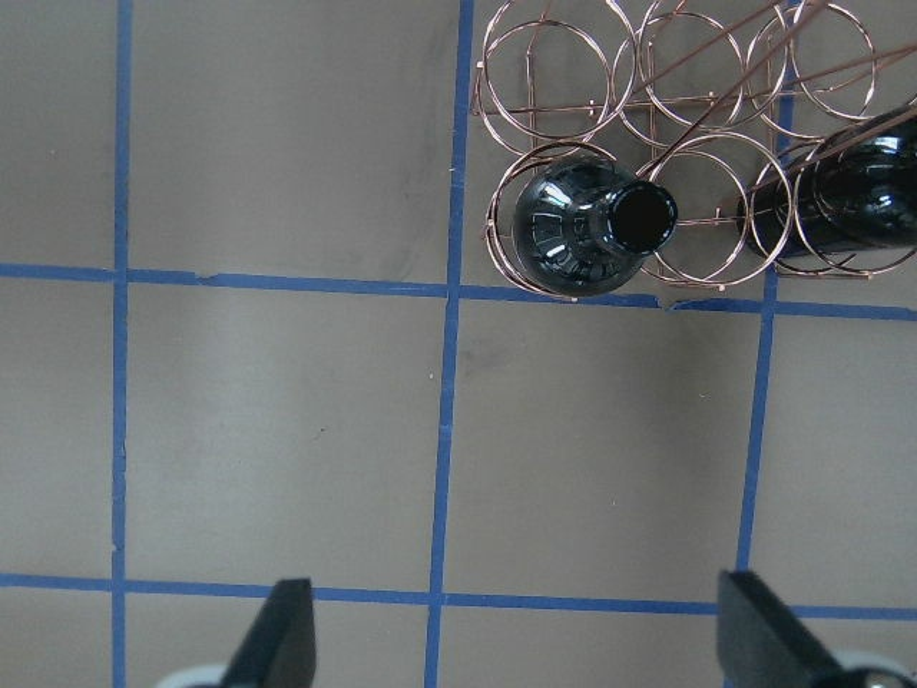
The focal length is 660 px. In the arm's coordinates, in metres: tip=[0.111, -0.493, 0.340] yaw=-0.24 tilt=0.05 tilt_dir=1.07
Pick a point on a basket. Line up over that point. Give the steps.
Basket: at (589, 108)
Where the gripper would land: (474, 400)
Gap right in the picture ≈ 0.086 m
Gap up in the picture ≈ 0.213 m
Picture right, in the arm's axes = (cos(yaw), sin(yaw)) = (cos(-0.24), sin(-0.24)) = (0.971, -0.238)
Picture up, in the arm's axes = (-sin(yaw), cos(yaw)) = (0.238, 0.971)
Move = gap right × picture right + gap up × picture up = 0.086 × (0.971, -0.238) + 0.213 × (0.238, 0.971) = (0.134, 0.186) m
Goal = tip + move = (0.111, -0.493) + (0.134, 0.186) = (0.245, -0.307) m
Length of the move = √(0.134² + 0.186²) = 0.229 m
Lined up before the move (within 0.02 m)? 0.229 ≥ 0.02, so no
